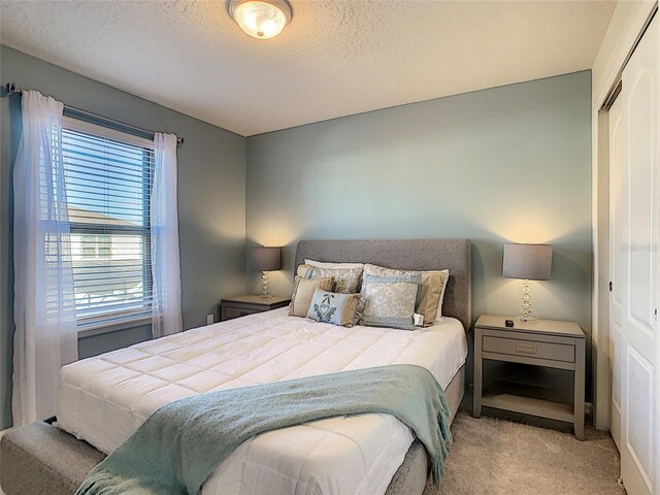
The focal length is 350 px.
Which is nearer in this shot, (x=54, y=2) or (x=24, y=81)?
(x=54, y=2)

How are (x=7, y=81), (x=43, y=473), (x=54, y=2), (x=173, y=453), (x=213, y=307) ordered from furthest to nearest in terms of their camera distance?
(x=213, y=307) → (x=7, y=81) → (x=54, y=2) → (x=43, y=473) → (x=173, y=453)

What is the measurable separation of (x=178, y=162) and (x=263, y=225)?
3.76 feet

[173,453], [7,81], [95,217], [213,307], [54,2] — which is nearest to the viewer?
[173,453]

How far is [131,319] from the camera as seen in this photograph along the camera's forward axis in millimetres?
3037

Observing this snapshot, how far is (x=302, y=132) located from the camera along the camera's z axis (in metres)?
3.87

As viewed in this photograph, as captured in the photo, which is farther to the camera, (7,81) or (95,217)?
(95,217)

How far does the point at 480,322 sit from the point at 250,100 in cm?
272

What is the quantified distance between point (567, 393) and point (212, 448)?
2.71m

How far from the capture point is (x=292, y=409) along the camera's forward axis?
124 cm

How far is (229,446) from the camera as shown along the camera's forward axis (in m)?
1.10

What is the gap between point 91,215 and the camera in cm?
277

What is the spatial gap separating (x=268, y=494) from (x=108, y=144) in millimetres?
2949

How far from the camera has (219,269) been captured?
3930 mm

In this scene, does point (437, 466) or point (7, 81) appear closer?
point (437, 466)

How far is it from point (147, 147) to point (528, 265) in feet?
10.8

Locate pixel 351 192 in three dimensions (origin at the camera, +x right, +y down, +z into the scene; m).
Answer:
(0.21, -0.56, 3.57)

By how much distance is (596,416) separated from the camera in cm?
242

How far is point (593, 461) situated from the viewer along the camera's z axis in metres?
2.06

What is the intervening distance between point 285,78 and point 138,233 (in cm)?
185

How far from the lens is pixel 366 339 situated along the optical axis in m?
2.25

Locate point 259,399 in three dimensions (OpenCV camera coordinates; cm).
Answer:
(-27, 57, 132)

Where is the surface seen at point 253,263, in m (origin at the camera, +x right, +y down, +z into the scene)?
(-0.84, 0.17, 3.83)
